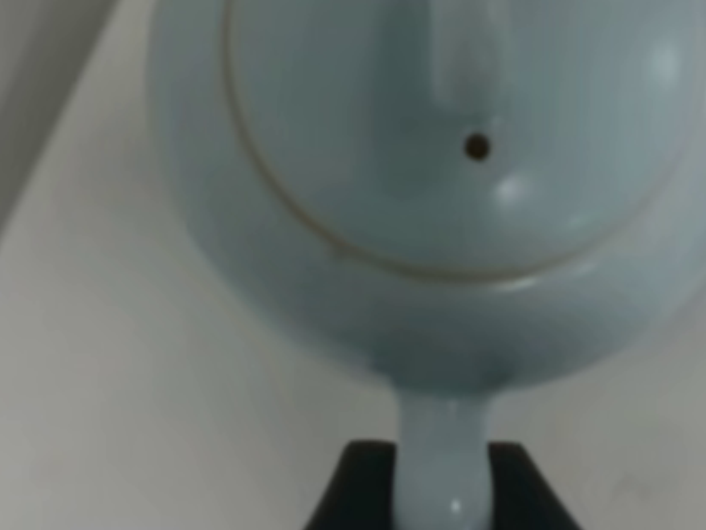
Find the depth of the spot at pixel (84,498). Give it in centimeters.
Depth: 27.5 centimeters.
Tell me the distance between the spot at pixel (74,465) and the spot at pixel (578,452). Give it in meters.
Close to 0.131 meters.
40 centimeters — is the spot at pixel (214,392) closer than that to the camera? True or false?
true
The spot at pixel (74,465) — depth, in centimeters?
That's 27.6 centimeters.
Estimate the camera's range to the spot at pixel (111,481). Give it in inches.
That's 10.7 inches.
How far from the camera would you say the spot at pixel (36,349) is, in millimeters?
It's about 283 millimeters away.
